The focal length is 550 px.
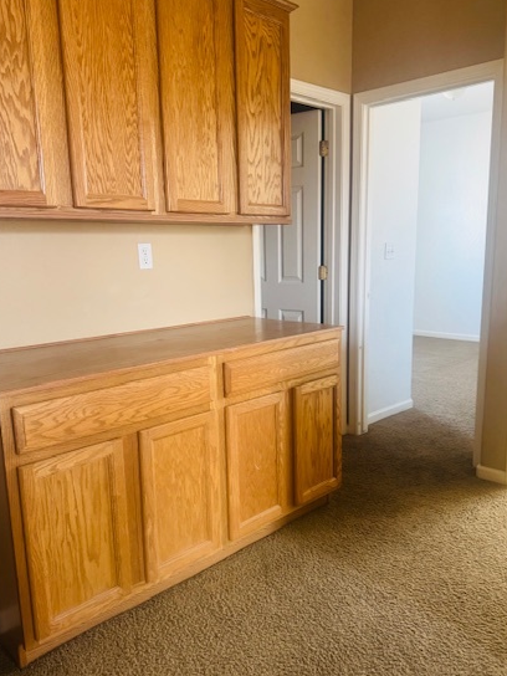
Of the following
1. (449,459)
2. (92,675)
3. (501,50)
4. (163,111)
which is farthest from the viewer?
(449,459)

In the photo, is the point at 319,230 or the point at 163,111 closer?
the point at 163,111

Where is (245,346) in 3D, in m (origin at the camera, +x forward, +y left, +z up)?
(2.20, 0.03, -0.03)

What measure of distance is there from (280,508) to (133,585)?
773mm

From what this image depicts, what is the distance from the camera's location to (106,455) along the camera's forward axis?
5.92 ft

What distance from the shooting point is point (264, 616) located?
1.94 m

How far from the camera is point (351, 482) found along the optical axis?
3.03 meters

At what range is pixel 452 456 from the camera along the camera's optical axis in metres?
3.36

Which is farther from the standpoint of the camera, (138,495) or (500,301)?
(500,301)

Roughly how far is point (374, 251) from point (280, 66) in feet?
4.92

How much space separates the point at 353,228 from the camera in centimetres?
354

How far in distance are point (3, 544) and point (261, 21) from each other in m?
2.30

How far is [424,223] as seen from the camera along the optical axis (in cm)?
738

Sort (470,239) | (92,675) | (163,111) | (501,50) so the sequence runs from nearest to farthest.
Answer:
(92,675)
(163,111)
(501,50)
(470,239)

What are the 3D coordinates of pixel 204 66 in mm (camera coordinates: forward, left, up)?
(2279, 197, 1092)

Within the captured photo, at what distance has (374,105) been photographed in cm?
340

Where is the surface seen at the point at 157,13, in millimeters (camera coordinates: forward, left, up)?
(2095, 355, 1196)

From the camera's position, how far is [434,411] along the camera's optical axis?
13.8 feet

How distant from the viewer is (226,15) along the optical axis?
2336 mm

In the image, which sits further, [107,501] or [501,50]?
[501,50]

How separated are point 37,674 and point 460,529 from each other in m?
1.81

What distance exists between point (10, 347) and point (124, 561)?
0.87 metres

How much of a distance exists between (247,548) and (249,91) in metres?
2.00
